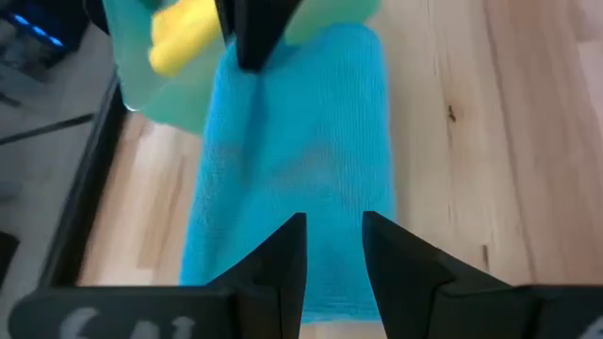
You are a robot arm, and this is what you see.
front-most of the point at (200, 256), the point at (51, 32) ... point at (200, 256)
viewer distance to the point at (275, 127) (cm) ... 14.4
viewer distance to the point at (381, 34) (cm) ... 20.1
